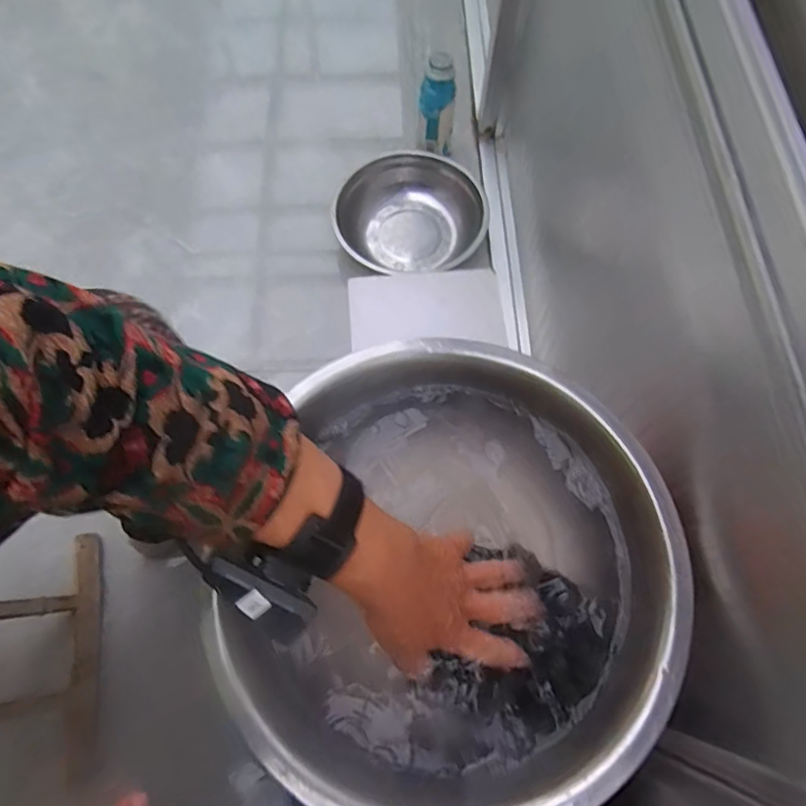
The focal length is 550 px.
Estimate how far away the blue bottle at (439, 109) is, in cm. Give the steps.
Endpoints: (440, 51), (430, 152)
True size: about 18.0 cm
Apparent size = sqrt((440 - 430)^2 + (152 - 51)^2) = 101 px
Depth = focal length * true size / apparent size = 550 * 18.0 / 101 = 98.0 cm
